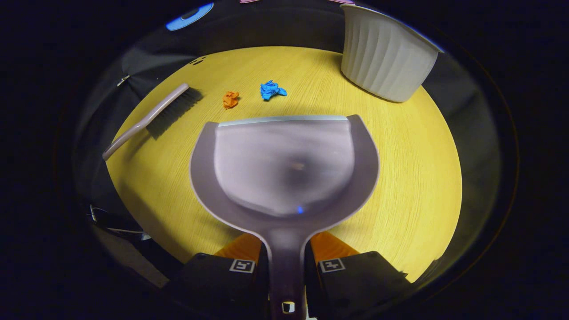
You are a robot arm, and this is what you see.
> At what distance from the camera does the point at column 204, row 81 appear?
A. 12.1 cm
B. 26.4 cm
B
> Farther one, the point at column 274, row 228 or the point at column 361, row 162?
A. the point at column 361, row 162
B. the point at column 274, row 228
A
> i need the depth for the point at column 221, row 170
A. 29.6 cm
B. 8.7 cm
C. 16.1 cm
C
